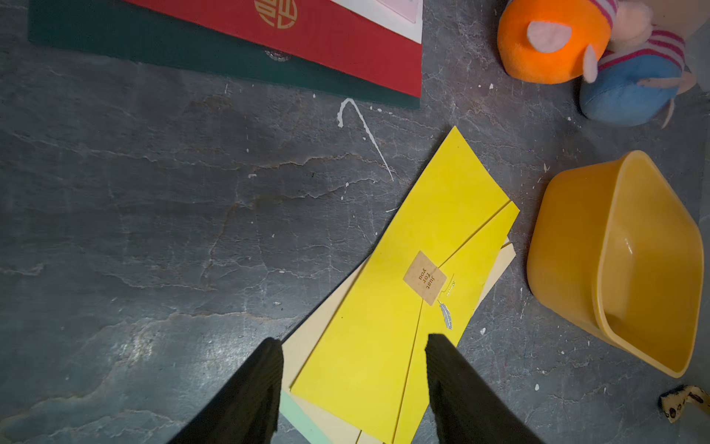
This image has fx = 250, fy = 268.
Prompt: If you cut out the dark green envelope at [112, 28] and the cream envelope at [324, 429] and pasted them in a row reversing their left-to-right order, which would be leftmost, the cream envelope at [324, 429] or the dark green envelope at [112, 28]?
Response: the cream envelope

Prompt: Tracing a straight line with your finger from the dark green envelope at [112, 28] toward the cream envelope at [324, 429], do you move left or right?
Response: right

